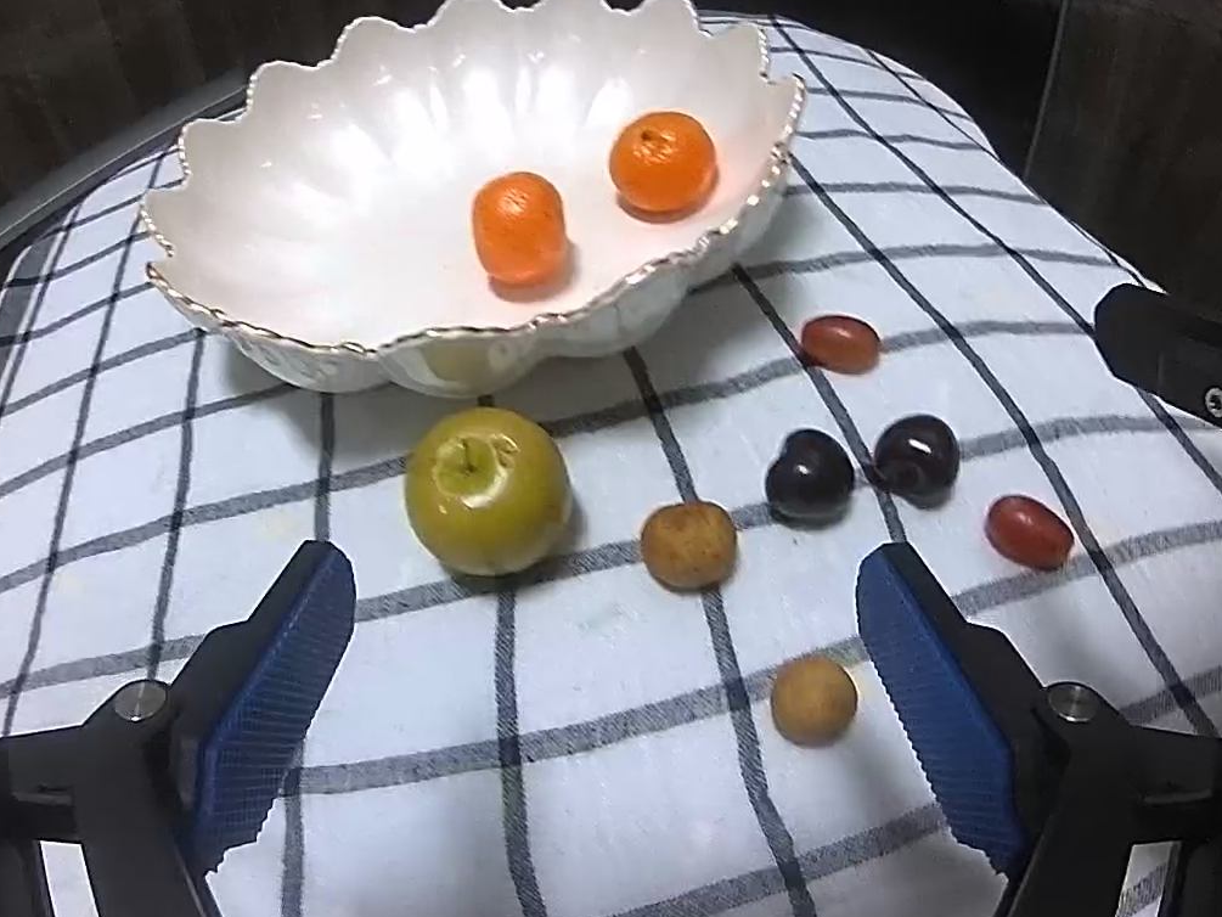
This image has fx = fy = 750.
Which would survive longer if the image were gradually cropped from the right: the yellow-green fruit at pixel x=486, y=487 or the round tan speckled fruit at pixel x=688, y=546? The yellow-green fruit.
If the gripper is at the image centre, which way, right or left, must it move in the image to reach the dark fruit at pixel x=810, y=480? Right.
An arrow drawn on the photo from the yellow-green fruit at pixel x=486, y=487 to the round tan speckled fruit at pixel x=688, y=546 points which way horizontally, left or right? Right.
